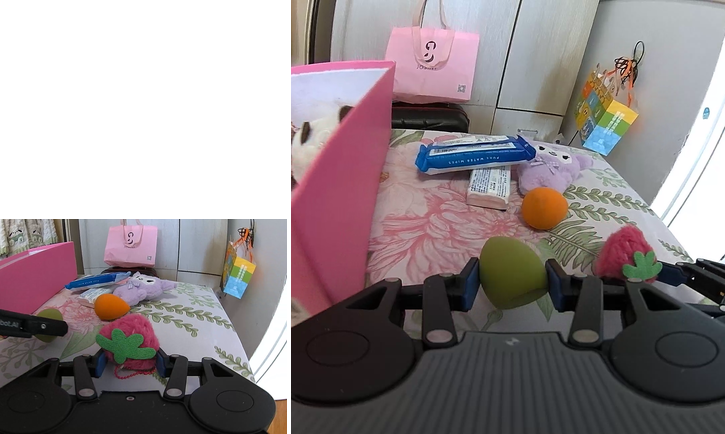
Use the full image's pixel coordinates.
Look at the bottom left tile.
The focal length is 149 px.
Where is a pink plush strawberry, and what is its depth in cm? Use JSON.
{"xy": [129, 332], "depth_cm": 12.4}
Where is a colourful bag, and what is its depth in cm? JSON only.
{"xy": [238, 274], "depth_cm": 50.8}
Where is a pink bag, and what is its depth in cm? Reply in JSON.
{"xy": [130, 245], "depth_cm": 81.6}
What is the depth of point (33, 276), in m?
0.233
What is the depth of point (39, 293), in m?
0.261
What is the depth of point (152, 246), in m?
0.785
